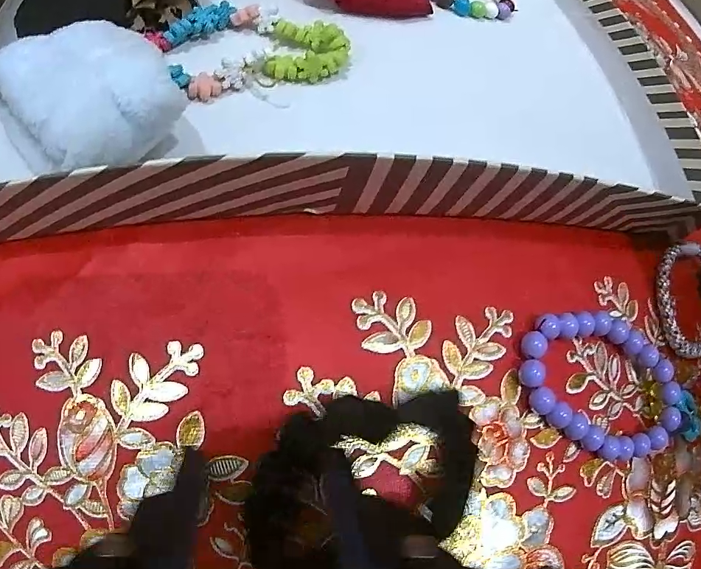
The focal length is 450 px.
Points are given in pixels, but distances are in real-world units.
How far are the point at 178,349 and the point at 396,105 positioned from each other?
125 millimetres

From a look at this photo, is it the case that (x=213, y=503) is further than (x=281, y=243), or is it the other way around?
(x=281, y=243)

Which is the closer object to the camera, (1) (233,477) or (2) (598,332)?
(1) (233,477)

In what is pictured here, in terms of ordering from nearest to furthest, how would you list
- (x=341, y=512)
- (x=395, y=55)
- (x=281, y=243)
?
(x=341, y=512) → (x=281, y=243) → (x=395, y=55)

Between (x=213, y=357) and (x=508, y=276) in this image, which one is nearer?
(x=213, y=357)

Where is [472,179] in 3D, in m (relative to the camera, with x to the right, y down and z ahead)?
(0.037, -0.032, 0.132)

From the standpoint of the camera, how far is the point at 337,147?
16.1 cm

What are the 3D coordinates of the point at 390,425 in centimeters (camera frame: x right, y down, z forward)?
(1.3, 4.1, 13.0)

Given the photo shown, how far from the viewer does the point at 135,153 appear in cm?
11.8

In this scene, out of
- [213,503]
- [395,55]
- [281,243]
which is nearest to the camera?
[213,503]

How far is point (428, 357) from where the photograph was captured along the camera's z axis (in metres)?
0.142

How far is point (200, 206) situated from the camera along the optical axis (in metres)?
0.131

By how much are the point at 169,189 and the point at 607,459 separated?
17.0cm

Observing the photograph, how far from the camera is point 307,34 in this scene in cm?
17.0

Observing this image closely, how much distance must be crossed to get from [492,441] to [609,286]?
0.087 metres

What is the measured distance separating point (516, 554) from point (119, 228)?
0.173 metres

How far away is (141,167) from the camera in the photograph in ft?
0.344

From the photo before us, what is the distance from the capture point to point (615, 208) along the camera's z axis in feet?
0.500

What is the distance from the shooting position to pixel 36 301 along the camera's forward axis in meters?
0.123

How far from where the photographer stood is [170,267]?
13.6 centimetres

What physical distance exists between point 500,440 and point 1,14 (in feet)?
0.928

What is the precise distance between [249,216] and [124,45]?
0.233ft

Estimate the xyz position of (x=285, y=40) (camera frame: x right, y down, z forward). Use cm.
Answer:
(-2.3, -10.7, 17.6)
